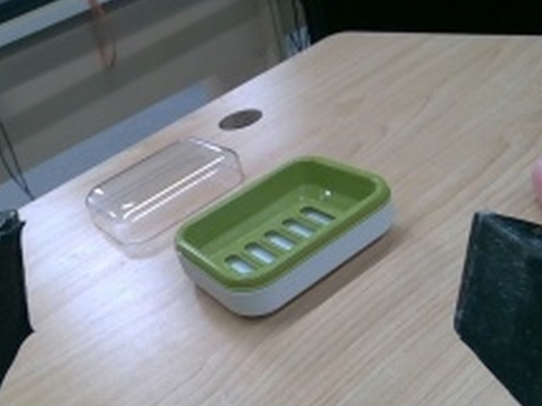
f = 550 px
From the camera, how far is pixel x=432, y=81? Use inches. Use a full sentence.
The depth of pixel x=432, y=81 is 21.9 inches.

So how far away from us is pixel x=8, y=69 in this picture? Use inches. Use a full sentence.
The camera depth at pixel x=8, y=69 is 58.1 inches.

How distant is the lid near x=162, y=187 from pixel x=316, y=97? Use inches. Use a full sentence.
The vector from pixel x=316, y=97 to the lid near x=162, y=187 has a length of 8.2 inches.

Check the photo: how much farther is pixel x=109, y=6 than pixel x=46, y=389? Use inches. Use a full sentence.
With pixel x=46, y=389 set to zero depth, pixel x=109, y=6 sits at 49.2 inches.

What distance separates the lid near x=162, y=187 from the camera? Use inches. Use a full sentence.
In camera coordinates, the lid near x=162, y=187 has a depth of 18.8 inches.

For this image, determine the depth of pixel x=316, y=97. Use inches. Use a full sentence.
Relative to the camera, pixel x=316, y=97 sits at a depth of 23.5 inches.

I'd like the distance from the camera to pixel x=356, y=402. Use inches. Use a full sentence.
Seen from the camera, pixel x=356, y=402 lies at a depth of 10.7 inches.

Say the depth of pixel x=540, y=69. Use inches. Use a full sentence.
Seen from the camera, pixel x=540, y=69 lies at a depth of 20.7 inches.

